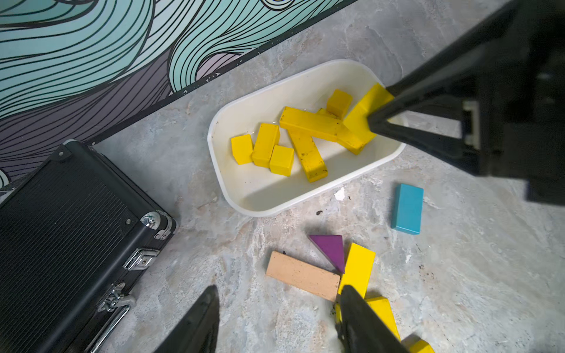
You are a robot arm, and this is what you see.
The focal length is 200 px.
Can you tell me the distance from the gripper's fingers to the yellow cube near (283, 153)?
21 centimeters

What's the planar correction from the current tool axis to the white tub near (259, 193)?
left: 3 centimeters / down: 6 centimeters

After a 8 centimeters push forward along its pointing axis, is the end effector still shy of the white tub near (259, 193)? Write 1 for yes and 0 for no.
1

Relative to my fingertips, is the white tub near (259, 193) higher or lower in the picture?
higher

